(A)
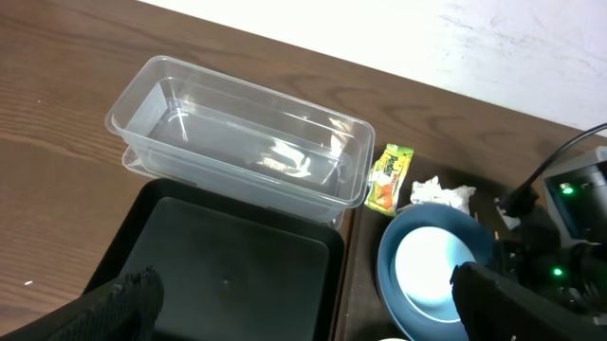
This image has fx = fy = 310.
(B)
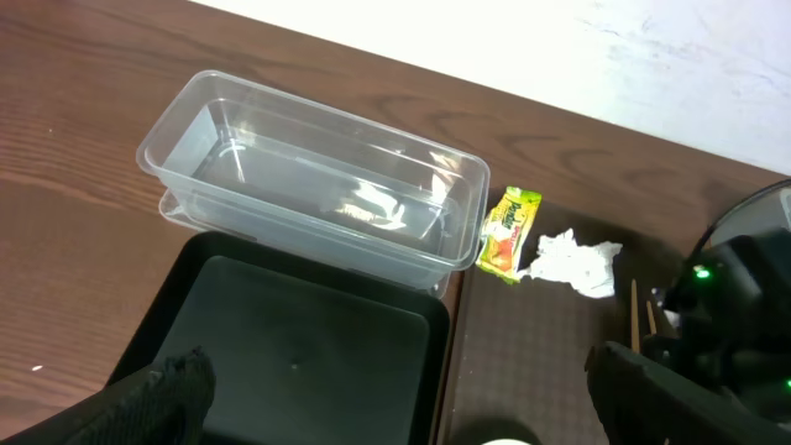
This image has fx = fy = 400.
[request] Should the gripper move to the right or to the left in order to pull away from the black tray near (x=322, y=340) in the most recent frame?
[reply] right
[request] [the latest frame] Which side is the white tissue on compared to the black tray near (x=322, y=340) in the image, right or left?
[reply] right
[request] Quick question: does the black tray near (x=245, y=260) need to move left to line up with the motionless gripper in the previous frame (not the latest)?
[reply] No.
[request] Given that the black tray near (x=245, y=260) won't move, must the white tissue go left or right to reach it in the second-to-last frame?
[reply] left
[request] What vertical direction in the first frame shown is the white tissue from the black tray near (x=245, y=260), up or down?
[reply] up
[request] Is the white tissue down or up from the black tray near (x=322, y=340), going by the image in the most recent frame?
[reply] up
